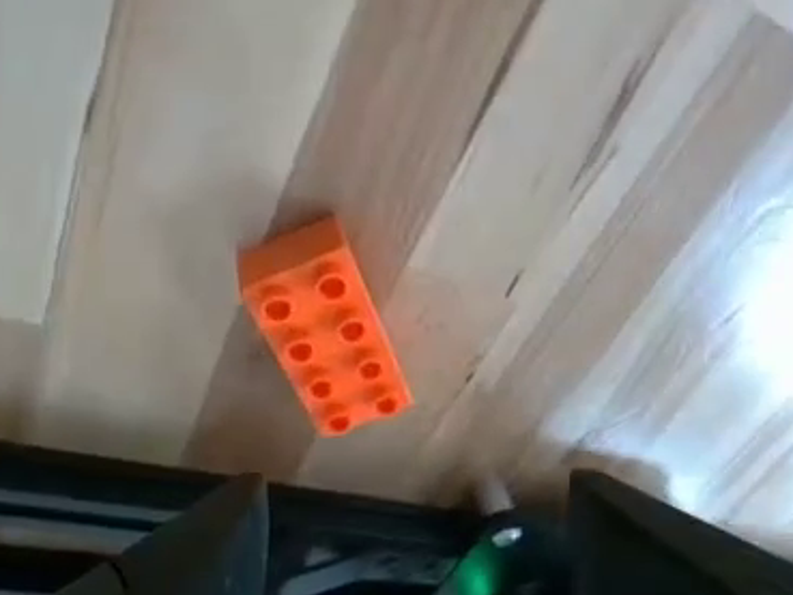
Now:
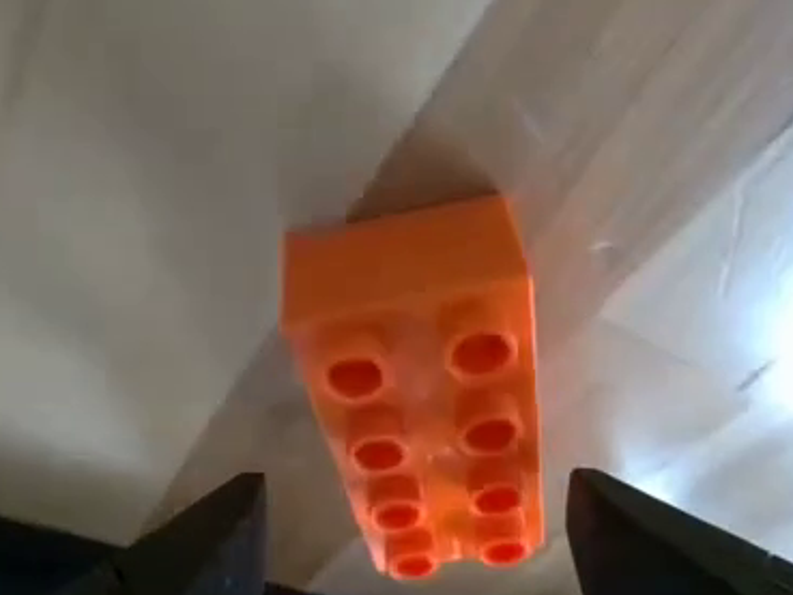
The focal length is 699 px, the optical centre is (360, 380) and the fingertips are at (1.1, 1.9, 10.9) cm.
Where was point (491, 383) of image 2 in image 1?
[342, 303]
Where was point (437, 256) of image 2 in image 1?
[307, 247]
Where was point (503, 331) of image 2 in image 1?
[344, 275]
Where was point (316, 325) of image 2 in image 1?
[255, 288]
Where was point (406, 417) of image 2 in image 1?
[308, 328]
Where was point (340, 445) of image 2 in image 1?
[281, 351]
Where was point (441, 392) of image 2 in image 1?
[321, 311]
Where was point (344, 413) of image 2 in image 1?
[277, 330]
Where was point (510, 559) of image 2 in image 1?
[392, 410]
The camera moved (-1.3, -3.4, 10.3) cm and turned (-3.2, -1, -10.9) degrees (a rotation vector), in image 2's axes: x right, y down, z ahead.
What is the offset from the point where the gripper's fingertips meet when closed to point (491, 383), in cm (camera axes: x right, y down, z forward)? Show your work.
Match in image 1: (342, 303)
Lens distortion: small
Corrected for the turn = (342, 303) rotated by (3.2, 1, 10.9) degrees = (373, 263)
Disparity in y = 263 - 383 = -120 px
Pixels from centre = 263 - 380 = -117 px
Depth = (focal length * move down - pixels from centre * move ahead) / disparity = (699 * (-3.4) - (-117) * 10.3) / (-120) = (-2376.6 - (-1205.1)) / (-120) = -1171.5 / (-120) = 9.8 cm
Right of the camera = (x - centre x) * depth / focal length = (491 - 360) * 9.8 / 699 = 1.8 cm
Down from the camera = (y - centre y) * depth / focal length = (383 - 380) * 9.8 / 699 = 0.0 cm
Offset = (right, down, depth) - fingertips = (1.8, 0.0, 9.8) - (1.1, 1.9, 10.9) = (0.7, -1.9, -1.1) cm
Between the fingers? no
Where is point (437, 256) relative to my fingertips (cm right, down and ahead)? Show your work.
Match in image 1: (307, 247)
Lens distortion: small
Corrected for the turn = (307, 247) rotated by (3.2, 1, 10.9) degrees = (349, 200)
Disparity in x = 349 - 437 = -88 px
Pixels from centre = 349 - 360 = -11 px
Depth = (focal length * move right - pixels from centre * move ahead) / disparity = (699 * (-1.3) - (-11) * 10.3) / (-88) = (-908.7 - (-113.3)) / (-88) = -795.4 / (-88) = 9.0 cm
Right of the camera = (x - centre x) * depth / focal length = (437 - 360) * 9.0 / 699 = 1.0 cm
Down from the camera = (y - centre y) * depth / focal length = (256 - 380) * 9.0 / 699 = -1.6 cm
Offset = (right, down, depth) - fingertips = (1.0, -1.6, 9.0) - (1.1, 1.9, 10.9) = (-0.1, -3.5, -1.9) cm
Between the fingers? no
